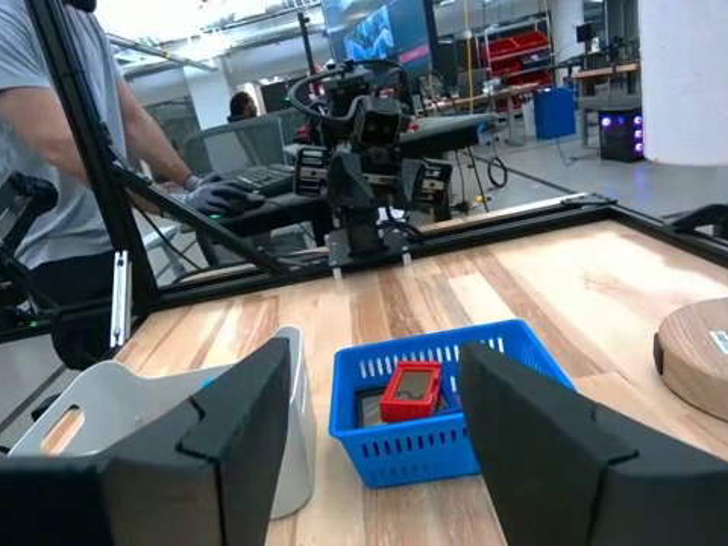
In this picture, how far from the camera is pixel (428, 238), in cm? ~80.6 cm
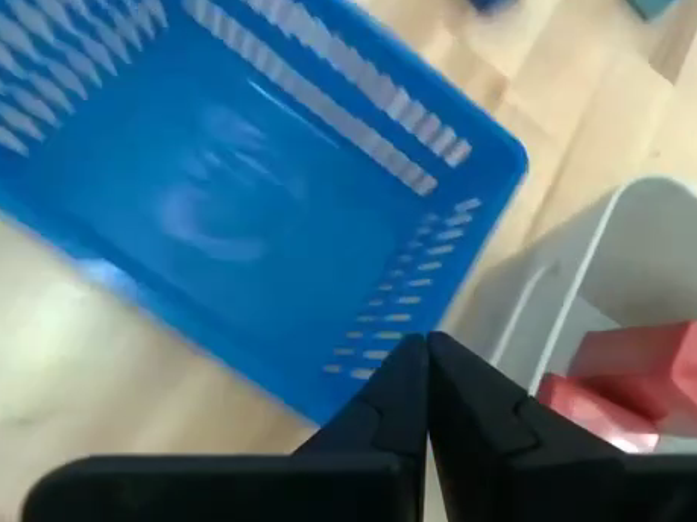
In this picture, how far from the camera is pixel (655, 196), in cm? ~15.4 cm
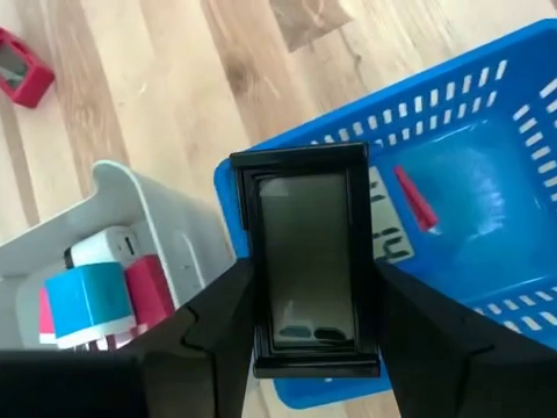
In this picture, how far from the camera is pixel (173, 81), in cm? ~26.0 cm
